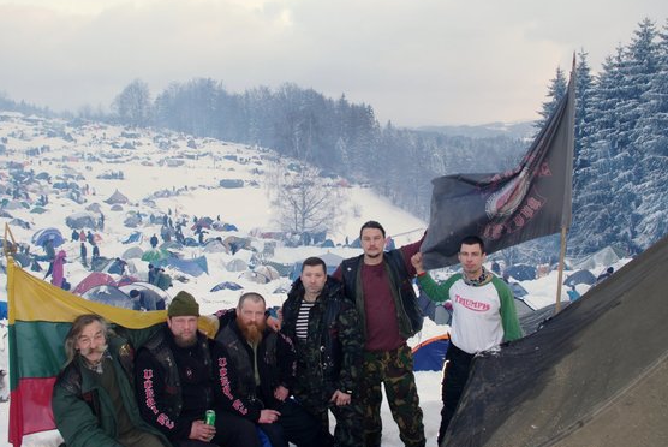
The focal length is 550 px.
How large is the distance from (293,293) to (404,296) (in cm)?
89

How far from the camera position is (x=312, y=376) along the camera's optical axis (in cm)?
435

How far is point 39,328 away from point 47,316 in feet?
0.31

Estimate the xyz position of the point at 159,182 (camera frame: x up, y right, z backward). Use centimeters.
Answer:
(491, -2070, -6501)

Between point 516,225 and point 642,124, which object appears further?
point 642,124

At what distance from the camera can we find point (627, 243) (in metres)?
27.5

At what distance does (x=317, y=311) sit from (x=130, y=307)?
1155cm

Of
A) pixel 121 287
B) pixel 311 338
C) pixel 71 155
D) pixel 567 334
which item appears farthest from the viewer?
pixel 71 155

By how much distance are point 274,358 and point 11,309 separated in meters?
1.91

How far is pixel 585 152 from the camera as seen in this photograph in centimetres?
2796

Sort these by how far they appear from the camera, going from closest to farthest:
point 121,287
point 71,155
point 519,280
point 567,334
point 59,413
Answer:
1. point 567,334
2. point 59,413
3. point 121,287
4. point 519,280
5. point 71,155

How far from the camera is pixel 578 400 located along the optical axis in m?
2.18

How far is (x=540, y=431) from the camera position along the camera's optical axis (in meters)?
2.20

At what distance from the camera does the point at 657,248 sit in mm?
3145

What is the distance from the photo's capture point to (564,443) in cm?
205

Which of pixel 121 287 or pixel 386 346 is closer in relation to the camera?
pixel 386 346

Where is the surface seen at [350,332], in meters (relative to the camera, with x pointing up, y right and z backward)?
(-0.83, 0.12, -4.23)

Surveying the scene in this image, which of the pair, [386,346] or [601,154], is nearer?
[386,346]

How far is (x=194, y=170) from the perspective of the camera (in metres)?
74.1

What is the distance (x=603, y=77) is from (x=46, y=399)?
104ft

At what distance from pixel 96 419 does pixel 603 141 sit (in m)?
28.7

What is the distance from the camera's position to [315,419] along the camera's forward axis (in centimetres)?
440

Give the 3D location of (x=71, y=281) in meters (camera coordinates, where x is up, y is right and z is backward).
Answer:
(-2.34, -10.54, -22.03)
